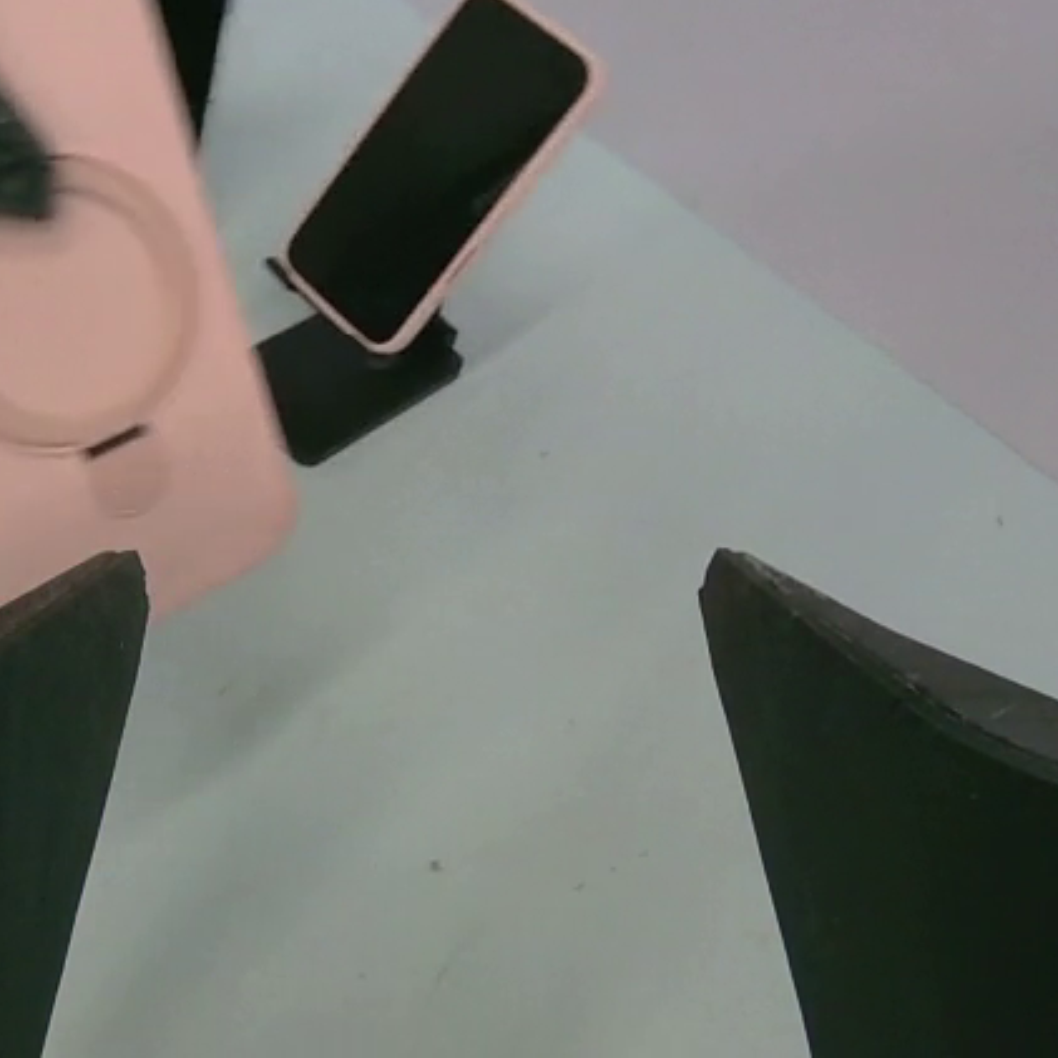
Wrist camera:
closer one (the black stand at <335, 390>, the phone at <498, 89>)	The phone.
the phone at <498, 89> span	15.2 cm.
